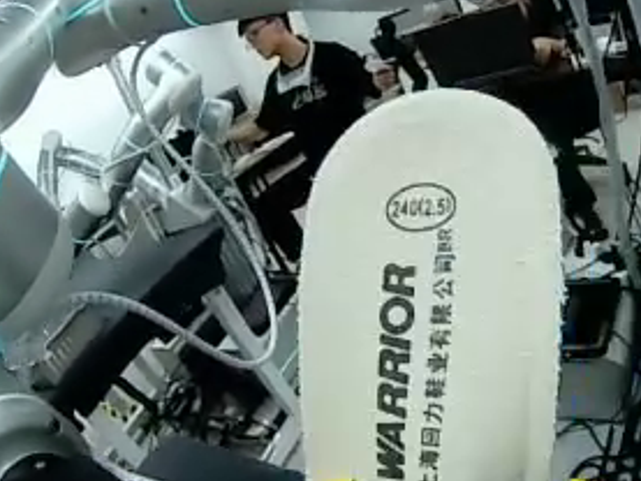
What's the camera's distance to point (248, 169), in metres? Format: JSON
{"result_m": 2.209}

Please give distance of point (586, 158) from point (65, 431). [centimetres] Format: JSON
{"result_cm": 237.6}

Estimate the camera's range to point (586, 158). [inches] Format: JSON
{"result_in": 81.8}

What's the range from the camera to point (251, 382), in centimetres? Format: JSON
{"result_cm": 182.6}

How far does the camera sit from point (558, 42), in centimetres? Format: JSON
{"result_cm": 141.5}

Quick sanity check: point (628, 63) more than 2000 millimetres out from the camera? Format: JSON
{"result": false}

